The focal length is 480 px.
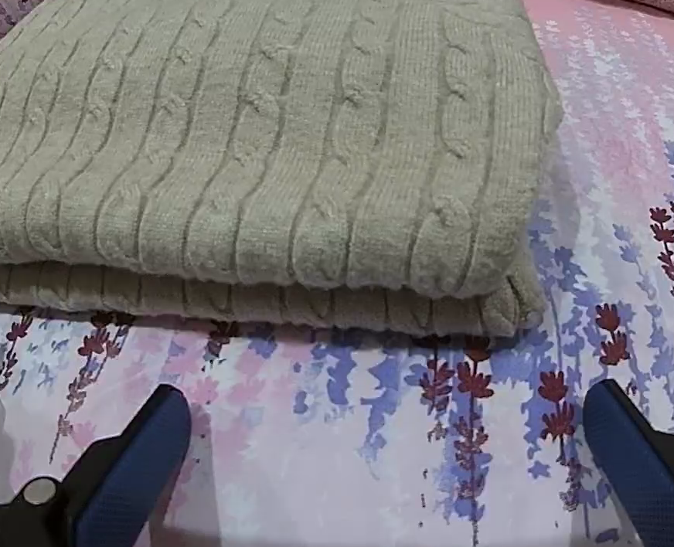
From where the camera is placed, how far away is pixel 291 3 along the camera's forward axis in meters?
0.15

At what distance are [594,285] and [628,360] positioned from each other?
0.03 meters

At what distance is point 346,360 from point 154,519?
0.215ft

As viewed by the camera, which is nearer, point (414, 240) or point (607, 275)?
point (414, 240)

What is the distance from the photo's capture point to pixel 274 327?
0.430 ft

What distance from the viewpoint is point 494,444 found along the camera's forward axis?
0.10 m

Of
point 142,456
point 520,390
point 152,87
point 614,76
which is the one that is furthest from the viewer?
point 614,76

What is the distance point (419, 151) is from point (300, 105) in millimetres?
37

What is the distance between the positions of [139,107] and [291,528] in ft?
0.41

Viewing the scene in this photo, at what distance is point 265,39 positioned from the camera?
13.3cm

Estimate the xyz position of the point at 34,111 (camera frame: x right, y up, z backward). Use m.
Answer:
(-0.108, 0.055, -0.136)

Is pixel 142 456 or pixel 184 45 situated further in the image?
pixel 184 45

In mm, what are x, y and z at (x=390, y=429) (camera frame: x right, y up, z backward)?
(12, -38, -111)

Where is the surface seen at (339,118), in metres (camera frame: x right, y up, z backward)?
(0.000, 0.041, -0.121)

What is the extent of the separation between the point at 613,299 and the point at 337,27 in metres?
0.12

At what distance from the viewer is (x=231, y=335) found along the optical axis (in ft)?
0.43

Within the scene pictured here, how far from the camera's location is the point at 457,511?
0.10m

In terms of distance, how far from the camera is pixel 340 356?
124mm

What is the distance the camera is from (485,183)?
0.10 metres

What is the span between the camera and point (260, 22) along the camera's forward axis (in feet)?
0.46

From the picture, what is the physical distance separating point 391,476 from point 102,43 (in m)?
0.17

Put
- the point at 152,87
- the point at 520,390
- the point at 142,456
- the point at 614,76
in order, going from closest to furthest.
the point at 142,456, the point at 520,390, the point at 152,87, the point at 614,76

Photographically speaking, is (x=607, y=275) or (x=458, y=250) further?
(x=607, y=275)
